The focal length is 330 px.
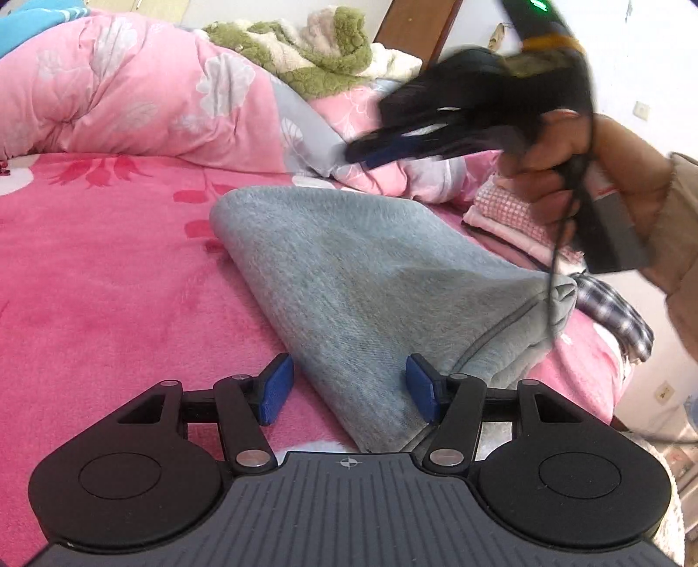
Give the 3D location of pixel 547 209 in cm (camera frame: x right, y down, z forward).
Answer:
(11.7, -4.6, 16.5)

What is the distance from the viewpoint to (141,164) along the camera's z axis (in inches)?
13.97

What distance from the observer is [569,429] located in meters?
0.06

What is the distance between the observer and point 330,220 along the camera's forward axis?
0.808ft

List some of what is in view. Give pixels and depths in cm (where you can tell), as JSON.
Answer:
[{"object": "pink floral bed cover", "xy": [109, 279], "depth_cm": 16.8}, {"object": "piled pink quilt", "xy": [144, 92], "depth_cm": 30.9}, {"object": "tan sleeve", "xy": [681, 227]}]

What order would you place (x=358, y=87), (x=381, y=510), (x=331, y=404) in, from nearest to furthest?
1. (x=381, y=510)
2. (x=331, y=404)
3. (x=358, y=87)

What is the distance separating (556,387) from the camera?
241 mm

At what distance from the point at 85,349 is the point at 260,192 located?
0.17m

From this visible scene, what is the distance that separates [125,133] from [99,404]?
1.302 ft

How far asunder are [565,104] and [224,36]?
581mm

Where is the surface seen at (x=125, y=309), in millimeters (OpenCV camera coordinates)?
(-127, 12, 154)

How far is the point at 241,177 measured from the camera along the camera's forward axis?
455 mm

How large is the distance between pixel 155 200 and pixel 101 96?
20.2cm

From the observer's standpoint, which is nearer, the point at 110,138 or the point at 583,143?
the point at 583,143

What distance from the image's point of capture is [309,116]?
486 millimetres

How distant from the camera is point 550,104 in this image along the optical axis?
0.412 feet

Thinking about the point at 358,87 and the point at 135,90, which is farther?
the point at 358,87

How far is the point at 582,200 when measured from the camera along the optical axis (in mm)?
150
